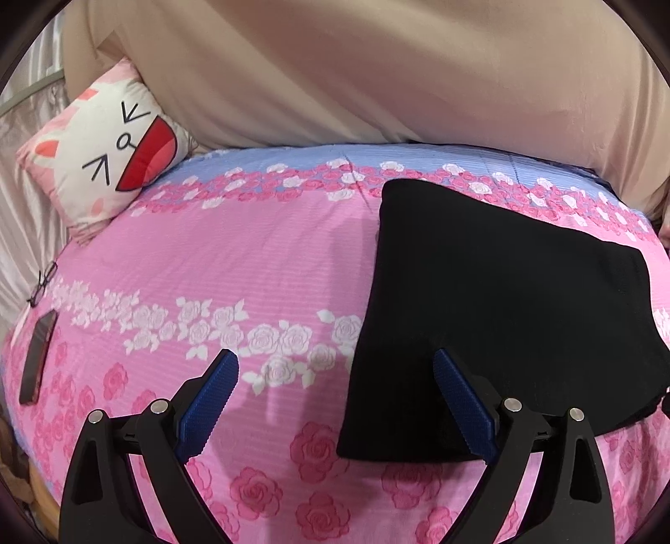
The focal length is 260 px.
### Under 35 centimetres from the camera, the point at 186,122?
No.

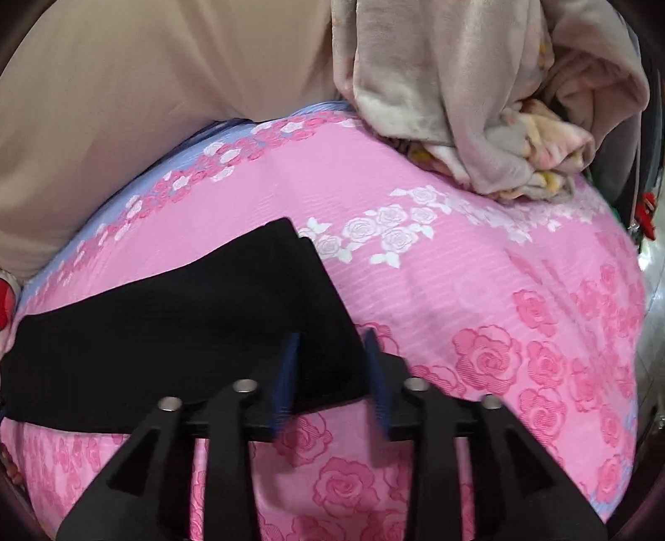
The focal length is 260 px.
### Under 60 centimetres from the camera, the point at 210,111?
Yes.

